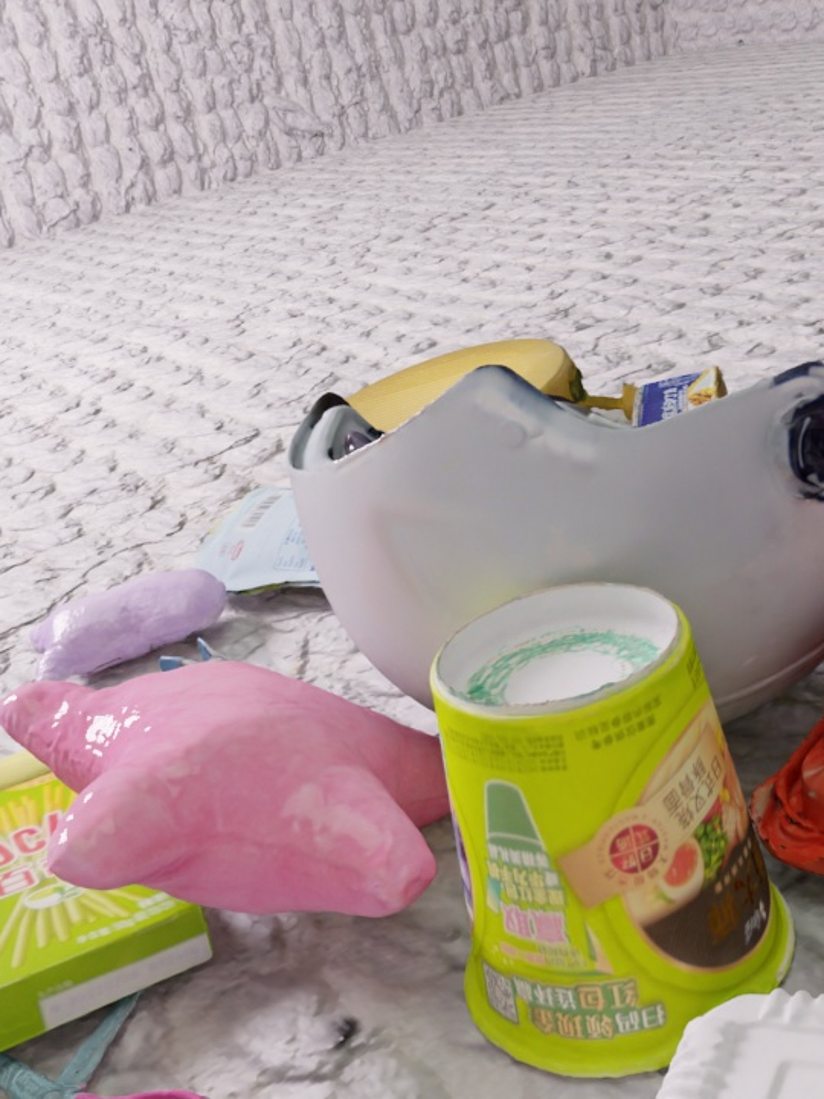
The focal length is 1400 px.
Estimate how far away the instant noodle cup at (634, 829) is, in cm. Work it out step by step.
Opposite edges: (613, 582), (613, 1077)
Actual span ~ 15.6 cm
Span in pixels = 1077 - 582 = 495 px
Depth = focal length * actual span / span in pixels = 1400 * 15.6 / 495 = 44.1 cm
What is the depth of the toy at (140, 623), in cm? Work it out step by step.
Opposite edges: (38, 661), (226, 590)
Actual span ~ 10.8 cm
Span in pixels = sqrt((226 - 38)**2 + (661 - 590)**2) = 201 px
Depth = focal length * actual span / span in pixels = 1400 * 10.8 / 201 = 75.2 cm
